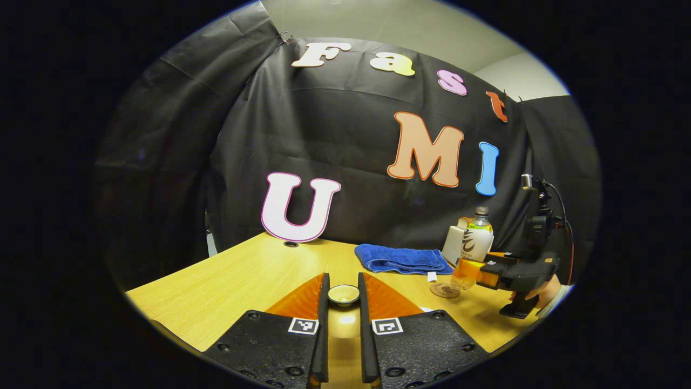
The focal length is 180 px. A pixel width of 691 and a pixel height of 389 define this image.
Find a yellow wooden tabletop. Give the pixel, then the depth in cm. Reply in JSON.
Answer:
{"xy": [227, 281], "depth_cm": 24.5}

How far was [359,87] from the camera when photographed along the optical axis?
631 millimetres

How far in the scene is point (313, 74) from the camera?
2.069 ft

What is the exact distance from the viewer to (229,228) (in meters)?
0.58

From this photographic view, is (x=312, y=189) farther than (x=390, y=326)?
Yes

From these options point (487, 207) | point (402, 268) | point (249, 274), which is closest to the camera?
point (249, 274)

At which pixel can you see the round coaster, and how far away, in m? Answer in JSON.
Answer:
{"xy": [445, 289], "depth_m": 0.330}

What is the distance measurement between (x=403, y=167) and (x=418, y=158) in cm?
7.4

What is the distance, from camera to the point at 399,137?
63.0 cm

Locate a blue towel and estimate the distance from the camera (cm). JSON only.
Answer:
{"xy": [401, 258], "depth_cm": 50.2}

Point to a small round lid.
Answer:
(344, 294)

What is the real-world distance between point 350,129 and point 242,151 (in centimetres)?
44.1

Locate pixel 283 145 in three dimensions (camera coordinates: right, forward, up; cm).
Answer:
(-24.9, 65.2, 24.9)

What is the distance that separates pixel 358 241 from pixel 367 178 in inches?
11.57

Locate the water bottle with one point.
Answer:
(474, 243)

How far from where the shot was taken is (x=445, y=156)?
0.61 m

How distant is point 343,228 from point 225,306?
546 millimetres

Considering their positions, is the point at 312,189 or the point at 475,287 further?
the point at 312,189

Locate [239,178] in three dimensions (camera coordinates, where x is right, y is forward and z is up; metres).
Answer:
(-0.402, 0.574, 0.089)

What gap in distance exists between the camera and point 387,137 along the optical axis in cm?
63.7

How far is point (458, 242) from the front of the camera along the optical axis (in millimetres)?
519

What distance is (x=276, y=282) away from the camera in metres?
0.30
